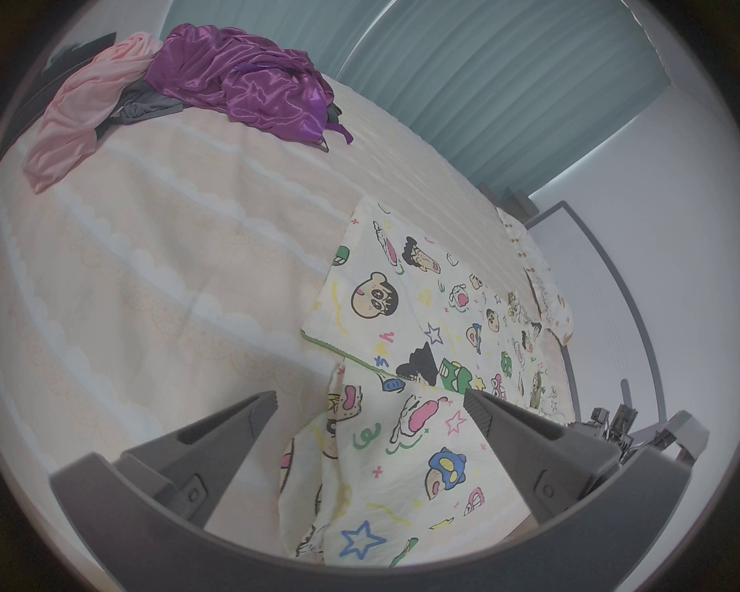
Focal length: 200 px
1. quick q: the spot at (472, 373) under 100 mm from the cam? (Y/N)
N
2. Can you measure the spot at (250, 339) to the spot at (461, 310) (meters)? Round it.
about 0.25 m
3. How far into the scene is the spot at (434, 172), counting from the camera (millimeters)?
about 578 mm
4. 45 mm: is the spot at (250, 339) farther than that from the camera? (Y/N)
Y
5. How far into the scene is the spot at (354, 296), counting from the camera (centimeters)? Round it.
about 16 cm
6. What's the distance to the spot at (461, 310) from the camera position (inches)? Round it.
about 10 in
